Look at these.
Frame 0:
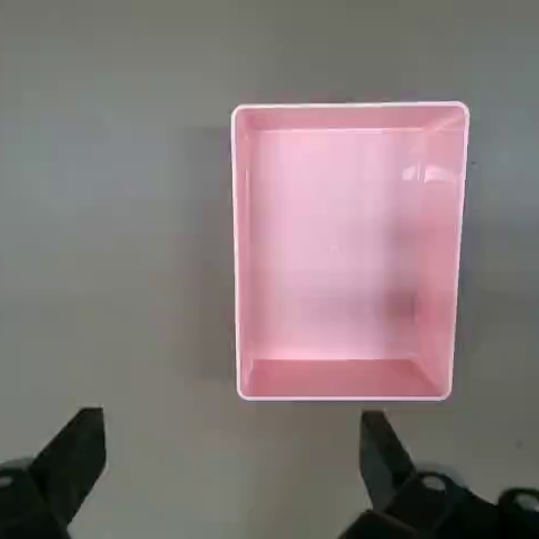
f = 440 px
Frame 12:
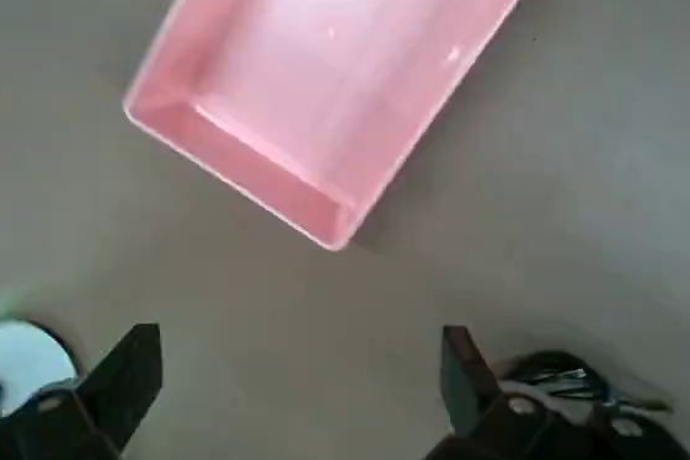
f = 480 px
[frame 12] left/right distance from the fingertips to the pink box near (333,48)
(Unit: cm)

right: 0.7

